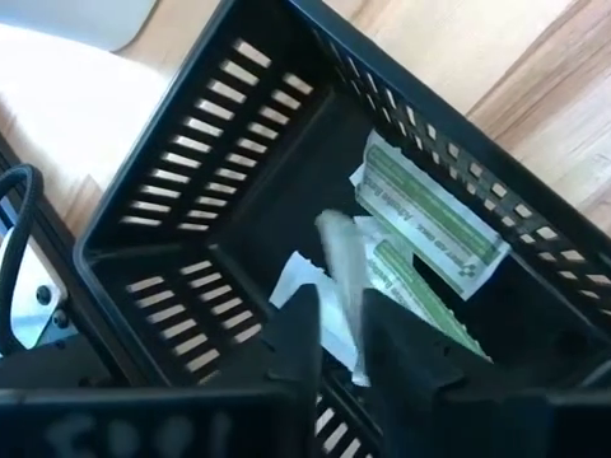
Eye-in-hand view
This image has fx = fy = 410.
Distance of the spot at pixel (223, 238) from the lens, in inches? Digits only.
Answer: 6.8
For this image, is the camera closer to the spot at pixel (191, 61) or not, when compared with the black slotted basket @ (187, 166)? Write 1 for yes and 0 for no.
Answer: 1
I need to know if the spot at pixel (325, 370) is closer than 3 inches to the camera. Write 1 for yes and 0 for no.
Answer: 0
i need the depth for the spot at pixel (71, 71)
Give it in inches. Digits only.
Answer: 8.4
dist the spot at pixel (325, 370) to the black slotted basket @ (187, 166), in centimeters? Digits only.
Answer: 8.9
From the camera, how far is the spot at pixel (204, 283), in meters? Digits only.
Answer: 0.161
